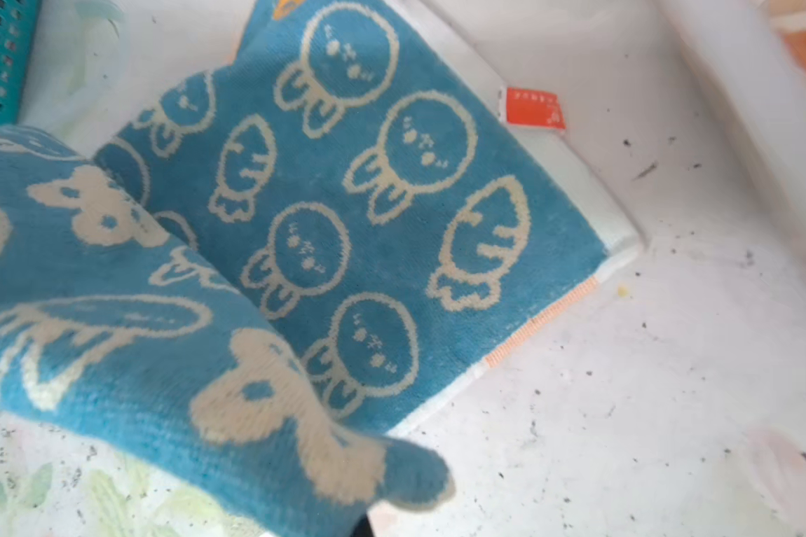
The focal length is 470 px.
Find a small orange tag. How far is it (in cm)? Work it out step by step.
Pixel: (528, 107)
Opposite edges: (501, 104), (560, 111)
Span in the image = √((560 − 501)² + (111 − 104)²) = 59 px
Real span ≈ 2.7 cm
Depth = focal length × real span / span in the image = 470 × 2.7 / 59 = 21.5 cm
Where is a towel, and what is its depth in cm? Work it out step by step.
Pixel: (406, 229)
Opposite edges: (236, 52), (511, 347)
Span in the image = √((511 − 236)² + (347 − 52)²) = 403 px
Real span ≈ 21.9 cm
Depth = focal length × real span / span in the image = 470 × 21.9 / 403 = 25.5 cm
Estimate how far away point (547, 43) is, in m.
0.225
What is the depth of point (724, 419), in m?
0.189
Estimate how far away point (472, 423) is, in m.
0.224
